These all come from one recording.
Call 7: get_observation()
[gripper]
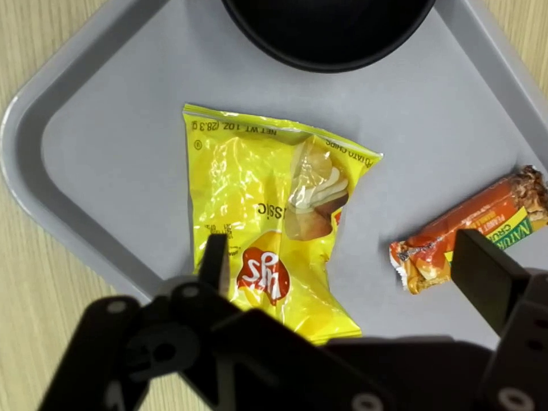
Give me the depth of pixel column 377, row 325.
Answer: 0.339 meters
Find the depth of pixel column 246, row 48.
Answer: 0.269 meters
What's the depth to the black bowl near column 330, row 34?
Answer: 0.257 meters
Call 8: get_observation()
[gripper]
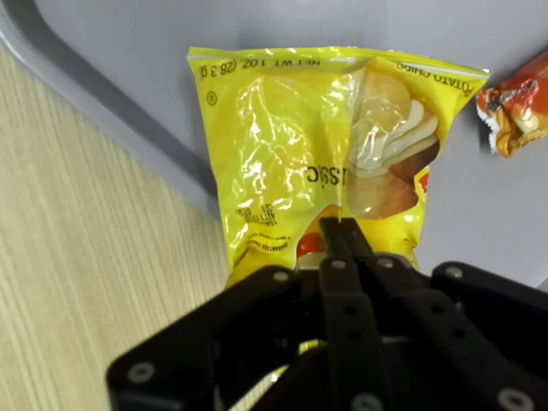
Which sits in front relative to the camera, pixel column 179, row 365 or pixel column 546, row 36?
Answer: pixel column 179, row 365
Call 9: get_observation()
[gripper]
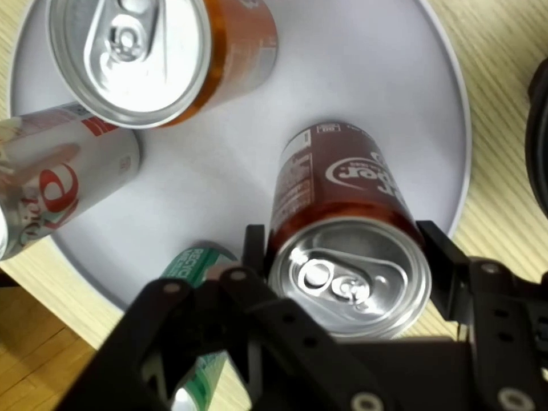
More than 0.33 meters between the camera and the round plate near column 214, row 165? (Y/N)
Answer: N
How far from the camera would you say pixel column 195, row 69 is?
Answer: 0.125 meters
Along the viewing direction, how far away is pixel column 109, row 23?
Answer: 0.124 meters
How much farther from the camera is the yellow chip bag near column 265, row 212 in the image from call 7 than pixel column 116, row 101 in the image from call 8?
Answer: 0.037 meters
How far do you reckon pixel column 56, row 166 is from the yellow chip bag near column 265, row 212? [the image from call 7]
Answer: 0.140 meters
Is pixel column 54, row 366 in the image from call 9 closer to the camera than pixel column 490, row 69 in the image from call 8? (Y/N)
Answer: N
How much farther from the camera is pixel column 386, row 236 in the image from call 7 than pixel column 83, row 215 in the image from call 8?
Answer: 0.069 meters
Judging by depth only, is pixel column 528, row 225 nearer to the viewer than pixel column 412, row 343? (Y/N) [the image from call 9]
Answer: N
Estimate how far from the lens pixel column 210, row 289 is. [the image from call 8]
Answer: 0.278 meters
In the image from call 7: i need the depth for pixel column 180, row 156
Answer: 0.280 meters
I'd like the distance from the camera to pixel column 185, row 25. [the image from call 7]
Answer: 0.260 meters
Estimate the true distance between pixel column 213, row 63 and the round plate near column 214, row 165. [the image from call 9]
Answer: 0.126 meters
